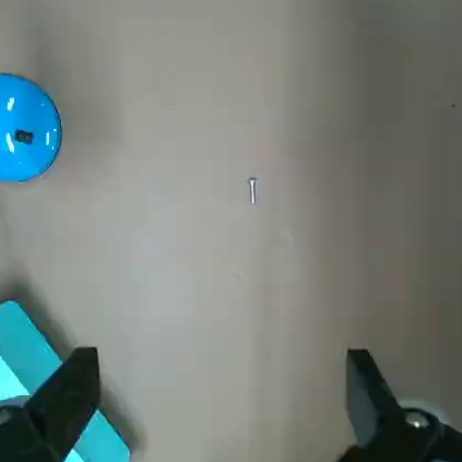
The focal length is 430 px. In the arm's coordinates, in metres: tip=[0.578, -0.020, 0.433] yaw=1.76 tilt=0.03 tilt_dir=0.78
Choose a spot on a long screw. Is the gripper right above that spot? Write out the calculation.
Long screw: pixel (252, 189)
Where the gripper would land: (242, 207)
Gap right in the picture ≈ 0.015 m
Gap up in the picture ≈ 0.026 m
Picture right, in the arm's axes = (cos(yaw), sin(yaw)) = (cos(1.76), sin(1.76)) = (-0.188, 0.982)
Picture up, in the arm's axes = (-sin(yaw), cos(yaw)) = (-0.982, -0.188)
Move = gap right × picture right + gap up × picture up = 0.015 × (-0.188, 0.982) + 0.026 × (-0.982, -0.188) = (-0.028, 0.010) m
New position = tip + move = (0.578, -0.020) + (-0.028, 0.010) = (0.550, -0.010) m
Length of the move = √((-0.028)² + 0.010²) = 0.030 m
Lined up (within 0.02 m)? 0.030 ≥ 0.02, so no
